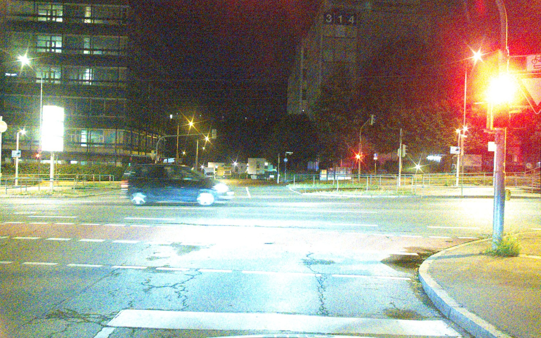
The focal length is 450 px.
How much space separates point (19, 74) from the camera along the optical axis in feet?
193

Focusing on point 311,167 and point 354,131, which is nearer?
point 354,131

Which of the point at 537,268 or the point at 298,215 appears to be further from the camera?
the point at 298,215

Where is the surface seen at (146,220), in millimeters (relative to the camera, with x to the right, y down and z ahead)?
(-3640, 1486, 12944)

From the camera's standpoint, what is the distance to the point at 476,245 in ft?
32.0

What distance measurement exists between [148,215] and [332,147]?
130 feet

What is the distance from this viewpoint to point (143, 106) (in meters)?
67.3

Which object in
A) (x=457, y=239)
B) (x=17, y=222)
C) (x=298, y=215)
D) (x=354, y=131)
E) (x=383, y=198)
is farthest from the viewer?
(x=354, y=131)

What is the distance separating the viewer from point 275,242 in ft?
32.0

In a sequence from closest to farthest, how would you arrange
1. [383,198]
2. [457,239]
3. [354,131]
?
[457,239] < [383,198] < [354,131]

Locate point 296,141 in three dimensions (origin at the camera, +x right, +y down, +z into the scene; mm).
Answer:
(2678, -3010, 58068)

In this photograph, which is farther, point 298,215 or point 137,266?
point 298,215

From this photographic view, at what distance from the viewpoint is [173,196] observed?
18.1 m

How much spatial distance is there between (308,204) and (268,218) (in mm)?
5100

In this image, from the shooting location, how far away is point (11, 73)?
59256mm

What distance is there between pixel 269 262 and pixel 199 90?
25127 millimetres

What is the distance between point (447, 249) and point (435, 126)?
145 ft

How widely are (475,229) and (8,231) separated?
473 inches

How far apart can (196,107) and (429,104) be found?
1210 inches

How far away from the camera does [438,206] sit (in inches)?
755

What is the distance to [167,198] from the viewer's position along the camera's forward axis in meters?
18.1

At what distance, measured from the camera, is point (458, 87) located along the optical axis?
1977 inches

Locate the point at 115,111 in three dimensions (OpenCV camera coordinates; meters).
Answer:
(-20.58, -6.78, 58.89)
